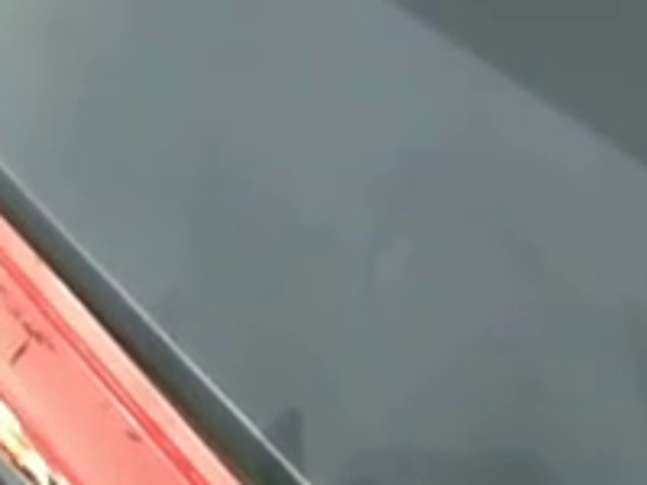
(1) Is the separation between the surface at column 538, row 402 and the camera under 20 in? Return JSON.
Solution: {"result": true}
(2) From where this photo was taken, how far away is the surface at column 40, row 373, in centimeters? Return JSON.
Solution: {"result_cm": 27.4}
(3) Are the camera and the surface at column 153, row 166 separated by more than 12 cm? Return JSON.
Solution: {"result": true}
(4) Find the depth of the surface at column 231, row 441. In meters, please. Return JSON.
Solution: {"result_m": 0.228}
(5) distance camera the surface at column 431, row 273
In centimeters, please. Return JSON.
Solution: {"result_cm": 24.6}
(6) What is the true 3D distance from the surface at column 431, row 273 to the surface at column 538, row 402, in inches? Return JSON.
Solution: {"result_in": 1.5}
